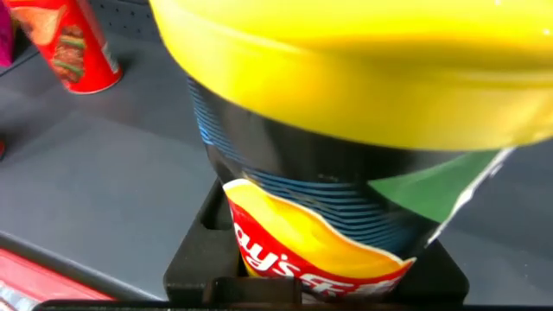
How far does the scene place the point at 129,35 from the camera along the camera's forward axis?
0.407m

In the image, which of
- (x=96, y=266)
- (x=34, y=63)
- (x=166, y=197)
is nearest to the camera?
(x=96, y=266)

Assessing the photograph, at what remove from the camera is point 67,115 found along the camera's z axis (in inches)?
12.20

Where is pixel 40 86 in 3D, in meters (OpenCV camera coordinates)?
(-0.284, -0.086, 0.337)

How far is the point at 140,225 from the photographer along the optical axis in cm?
23.4

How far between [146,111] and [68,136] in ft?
0.259

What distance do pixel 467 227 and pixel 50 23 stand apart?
1.389 ft

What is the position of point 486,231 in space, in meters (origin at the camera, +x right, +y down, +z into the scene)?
(0.181, 0.064, 0.248)

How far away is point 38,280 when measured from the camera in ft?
0.714

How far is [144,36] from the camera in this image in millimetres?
404

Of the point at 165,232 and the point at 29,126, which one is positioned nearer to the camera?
the point at 165,232

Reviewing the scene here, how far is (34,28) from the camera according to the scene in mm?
265

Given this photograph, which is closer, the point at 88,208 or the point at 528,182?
the point at 88,208

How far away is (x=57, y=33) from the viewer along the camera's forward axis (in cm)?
27.2

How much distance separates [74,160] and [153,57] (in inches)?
7.20

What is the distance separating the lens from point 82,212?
0.238 m

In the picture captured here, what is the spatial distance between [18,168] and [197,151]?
163 millimetres

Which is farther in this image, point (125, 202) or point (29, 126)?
point (29, 126)

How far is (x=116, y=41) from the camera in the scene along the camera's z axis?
0.402m

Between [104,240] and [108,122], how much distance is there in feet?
0.464

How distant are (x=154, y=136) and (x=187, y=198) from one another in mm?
90

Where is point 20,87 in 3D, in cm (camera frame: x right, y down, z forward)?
(-30.6, -8.4, 33.5)

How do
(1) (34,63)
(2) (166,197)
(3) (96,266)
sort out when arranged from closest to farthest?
(3) (96,266), (2) (166,197), (1) (34,63)
